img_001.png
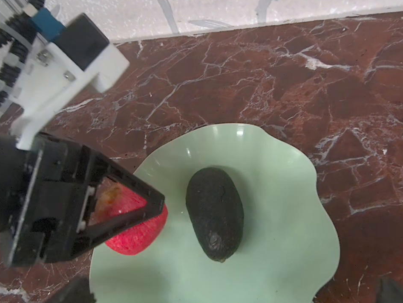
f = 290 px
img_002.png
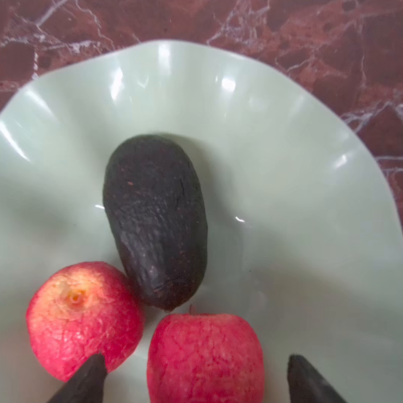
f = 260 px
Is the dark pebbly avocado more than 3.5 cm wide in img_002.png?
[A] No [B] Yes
B

